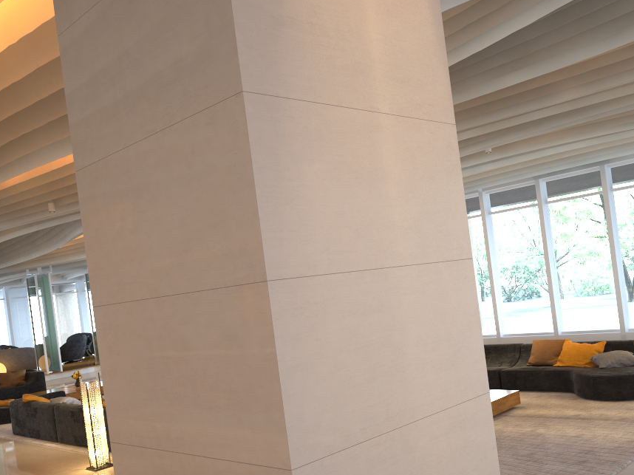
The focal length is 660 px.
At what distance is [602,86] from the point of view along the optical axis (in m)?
6.82

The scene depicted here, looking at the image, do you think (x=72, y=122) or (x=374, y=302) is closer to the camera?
(x=374, y=302)

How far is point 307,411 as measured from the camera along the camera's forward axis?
218 cm

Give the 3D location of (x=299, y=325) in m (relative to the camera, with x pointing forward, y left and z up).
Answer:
(2.21, 0.06, -0.30)

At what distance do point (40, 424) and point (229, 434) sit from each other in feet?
29.7

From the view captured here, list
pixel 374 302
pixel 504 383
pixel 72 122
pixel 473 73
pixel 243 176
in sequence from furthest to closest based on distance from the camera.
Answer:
pixel 504 383
pixel 473 73
pixel 72 122
pixel 374 302
pixel 243 176

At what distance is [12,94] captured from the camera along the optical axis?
613cm

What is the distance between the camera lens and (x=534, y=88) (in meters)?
7.22

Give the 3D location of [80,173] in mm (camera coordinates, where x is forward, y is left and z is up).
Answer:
(3035, 1072, 288)

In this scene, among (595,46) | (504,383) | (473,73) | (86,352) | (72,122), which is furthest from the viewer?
(86,352)

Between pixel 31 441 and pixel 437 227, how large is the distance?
9.43 m

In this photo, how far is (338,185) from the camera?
2.45 metres

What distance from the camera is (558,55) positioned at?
592 cm

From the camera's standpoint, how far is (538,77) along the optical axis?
709cm

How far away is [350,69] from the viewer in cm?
259

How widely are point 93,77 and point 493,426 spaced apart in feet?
7.73

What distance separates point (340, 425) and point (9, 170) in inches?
259

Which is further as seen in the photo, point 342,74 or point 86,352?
point 86,352

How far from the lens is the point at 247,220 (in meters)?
2.20

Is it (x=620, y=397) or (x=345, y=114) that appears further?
(x=620, y=397)

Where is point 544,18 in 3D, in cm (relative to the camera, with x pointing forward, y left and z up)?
(569, -195, 186)

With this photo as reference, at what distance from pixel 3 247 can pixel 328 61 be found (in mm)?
16375

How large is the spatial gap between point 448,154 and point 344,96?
680mm
